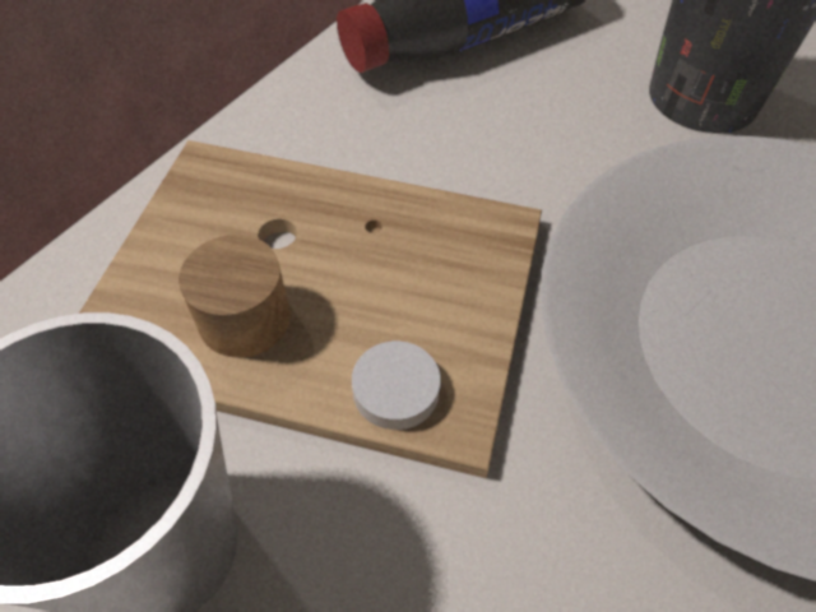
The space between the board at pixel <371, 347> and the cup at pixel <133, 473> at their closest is 24 mm.
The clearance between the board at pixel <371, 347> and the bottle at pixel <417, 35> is 62 mm.
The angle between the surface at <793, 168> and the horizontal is 29°.
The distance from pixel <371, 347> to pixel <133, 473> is 93 mm.
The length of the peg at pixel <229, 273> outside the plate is 29 mm.
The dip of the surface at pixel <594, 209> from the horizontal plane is 29°.
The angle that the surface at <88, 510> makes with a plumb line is 7°.
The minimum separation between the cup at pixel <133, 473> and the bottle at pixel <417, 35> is 204 mm.
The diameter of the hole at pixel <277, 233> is 16 mm.
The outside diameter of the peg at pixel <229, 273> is 35 mm.
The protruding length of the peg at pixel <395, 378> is 9 mm.
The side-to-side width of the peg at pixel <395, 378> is 31 mm.
